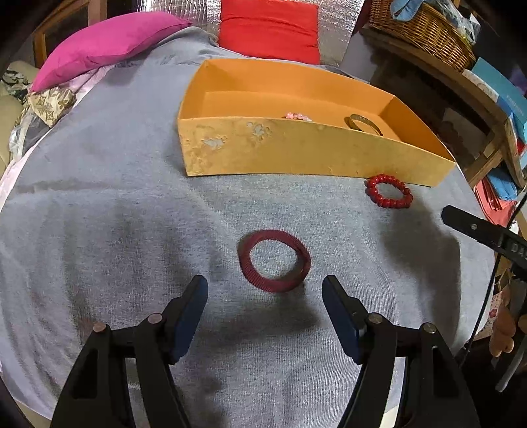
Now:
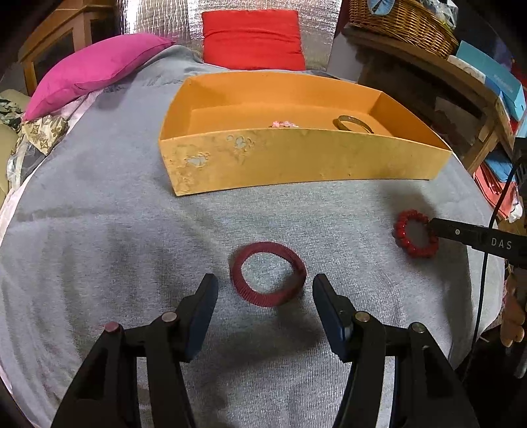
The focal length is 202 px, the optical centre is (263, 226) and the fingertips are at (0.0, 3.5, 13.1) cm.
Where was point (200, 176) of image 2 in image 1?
[214, 158]
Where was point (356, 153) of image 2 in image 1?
[366, 153]
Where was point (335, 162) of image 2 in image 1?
[345, 160]
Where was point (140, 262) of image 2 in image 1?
[147, 239]
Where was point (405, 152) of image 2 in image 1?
[412, 159]
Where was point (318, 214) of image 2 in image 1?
[325, 207]
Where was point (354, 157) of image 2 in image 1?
[364, 156]
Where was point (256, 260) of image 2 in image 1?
[263, 245]
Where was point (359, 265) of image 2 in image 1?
[359, 260]
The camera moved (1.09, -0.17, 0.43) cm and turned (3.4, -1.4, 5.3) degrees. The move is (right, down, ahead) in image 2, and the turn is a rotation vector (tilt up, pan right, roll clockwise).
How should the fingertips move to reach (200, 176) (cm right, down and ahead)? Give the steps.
Same point in image 1: (214, 158)
Lens distortion: small
Corrected for the turn = (214, 158) rotated by (-3.4, 1.4, -5.3) degrees = (215, 176)
Parallax in x = 215 - 200 = 15 px
Pixels from centre = 215 - 263 = -48 px
Depth = (focal length * move right - pixels from centre * move ahead) / parallax = (202 * 1.09 - (-48) * 0.43) / 15 = (220.18 - (-20.64)) / 15 = 240.82 / 15 = 16.1 cm
Right of the camera ≈ -5.3 cm
Down from the camera ≈ -4.2 cm
From the fingertips = (right, down, depth) - fingertips = (-5.3, -4.2, 16.1) - (0.0, 3.5, 13.1) = (-5.3, -7.7, 3.0) cm
Between the fingers? no
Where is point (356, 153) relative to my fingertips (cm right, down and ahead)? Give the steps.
Same point in image 1: (366, 153)
Lens distortion: too large to triangulate
Estimated depth ≈ 16.7 cm
Right of the camera ≈ 8.8 cm
Down from the camera ≈ -6.8 cm
From the fingertips = (right, down, depth) - fingertips = (8.8, -6.8, 16.7) - (0.0, 3.5, 13.1) = (8.8, -10.3, 3.6) cm
Between the fingers? no
